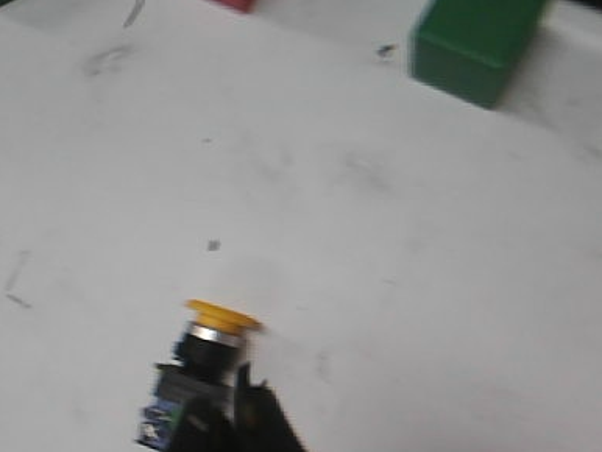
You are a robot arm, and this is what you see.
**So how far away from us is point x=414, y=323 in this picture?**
39.5 cm or so.

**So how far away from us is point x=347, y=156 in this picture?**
41.8 cm or so.

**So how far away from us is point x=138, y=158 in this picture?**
43.3 cm or so.

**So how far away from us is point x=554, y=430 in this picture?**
37.6 cm or so.

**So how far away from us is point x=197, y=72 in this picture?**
44.0 cm or so.

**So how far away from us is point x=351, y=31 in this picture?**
43.3 cm or so.

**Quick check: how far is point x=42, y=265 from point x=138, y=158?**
Around 8.2 cm, point to point.

